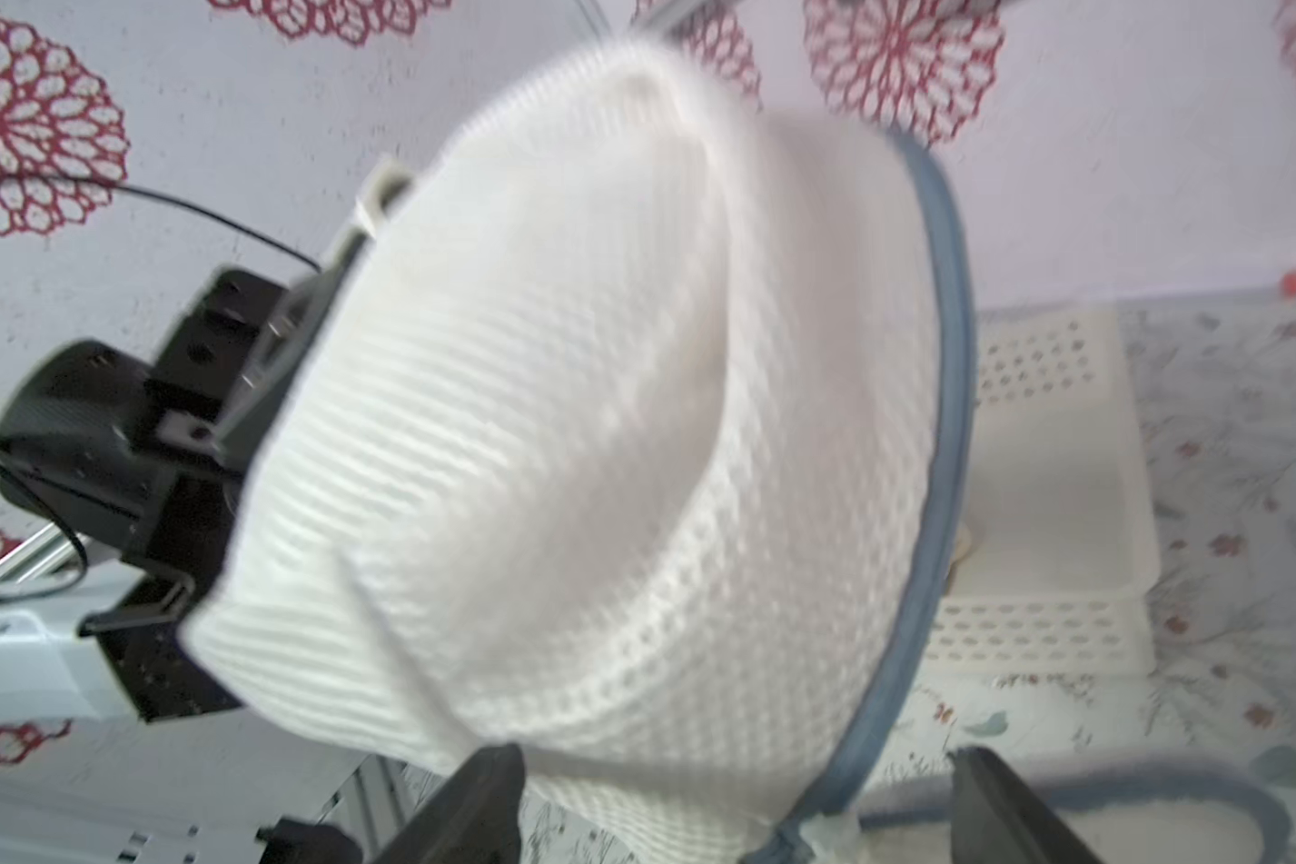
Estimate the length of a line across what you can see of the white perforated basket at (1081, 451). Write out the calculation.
Actual size ≈ 26.3 cm
Edges: (1038, 673), (1059, 310)
Size in pixels = √((1059 - 1038)² + (673 - 310)²) = 364 px
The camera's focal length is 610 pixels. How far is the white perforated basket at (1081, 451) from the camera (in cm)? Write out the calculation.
Depth = focal length · actual size / size in pixels = 610 · 26.3 / 364 = 44.1 cm
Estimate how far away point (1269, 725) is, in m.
0.297
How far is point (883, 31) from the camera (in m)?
0.594
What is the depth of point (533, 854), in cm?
48.6
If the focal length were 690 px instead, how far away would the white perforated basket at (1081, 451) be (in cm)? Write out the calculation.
Depth = focal length · actual size / size in pixels = 690 · 26.3 / 364 = 49.9 cm
